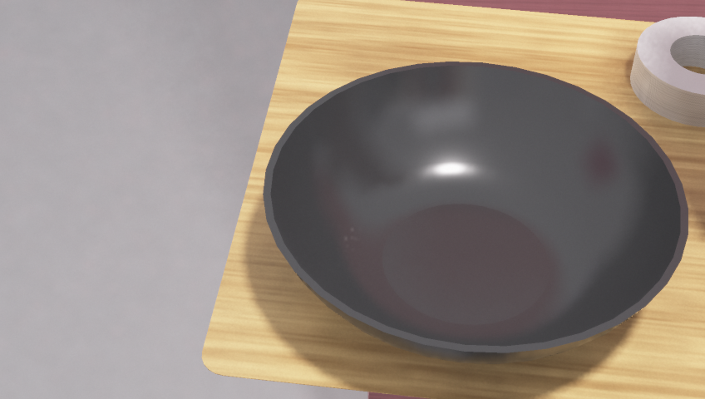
distance from camera to the bowl seen at (475,210) ... 52.9 cm
farther from viewpoint pixel (666,308) vs pixel (160,76) ... pixel (160,76)
pixel (648,281) depth ... 46.1 cm
line length the bowl seen at (475,210) to pixel (43,312) ... 118.7 cm
pixel (569,268) z-depth ... 50.4 cm
farther from lens, pixel (43,312) or pixel (670,96) ... pixel (43,312)
